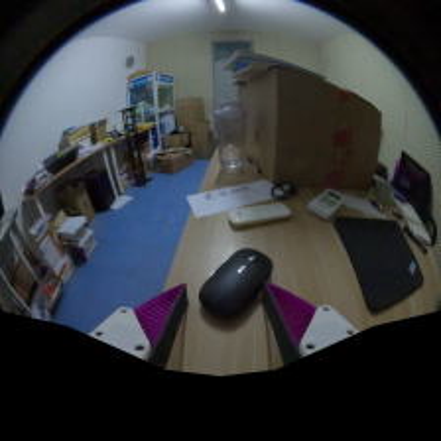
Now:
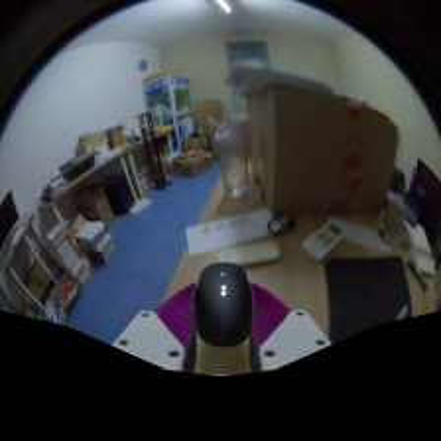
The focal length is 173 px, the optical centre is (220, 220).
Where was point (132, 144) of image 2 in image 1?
[115, 139]
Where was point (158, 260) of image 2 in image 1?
[142, 255]
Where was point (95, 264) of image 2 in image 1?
[77, 262]
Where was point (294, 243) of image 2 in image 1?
[299, 205]
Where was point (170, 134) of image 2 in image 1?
[151, 131]
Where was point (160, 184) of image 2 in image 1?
[140, 180]
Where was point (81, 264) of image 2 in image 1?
[63, 262]
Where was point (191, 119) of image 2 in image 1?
[173, 116]
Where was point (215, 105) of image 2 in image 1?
[197, 103]
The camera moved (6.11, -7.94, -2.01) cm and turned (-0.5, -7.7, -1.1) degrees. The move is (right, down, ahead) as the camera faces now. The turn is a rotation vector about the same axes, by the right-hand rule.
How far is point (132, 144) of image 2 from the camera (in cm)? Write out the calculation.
Match in image 1: (115, 139)
Lens distortion: too large to triangulate
Depth by eye ≈ 185.1 cm
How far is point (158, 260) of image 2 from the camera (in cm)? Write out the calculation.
Match in image 1: (142, 255)
Lens distortion: too large to triangulate
Depth by eye ≈ 127.4 cm
